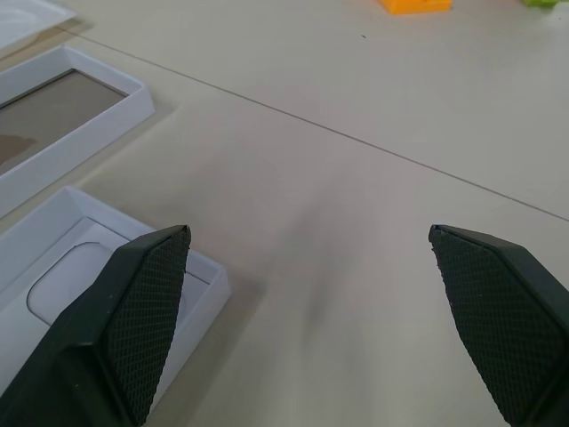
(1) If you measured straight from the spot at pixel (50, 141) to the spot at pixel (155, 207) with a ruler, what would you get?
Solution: About 10.0 centimetres.
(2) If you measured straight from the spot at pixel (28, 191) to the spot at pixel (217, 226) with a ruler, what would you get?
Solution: About 11.5 centimetres.
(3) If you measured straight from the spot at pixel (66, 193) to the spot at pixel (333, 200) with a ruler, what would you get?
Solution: About 14.4 centimetres.
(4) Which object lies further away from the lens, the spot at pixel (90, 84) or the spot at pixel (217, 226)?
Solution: The spot at pixel (90, 84).
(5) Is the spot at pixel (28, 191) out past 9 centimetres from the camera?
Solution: Yes.
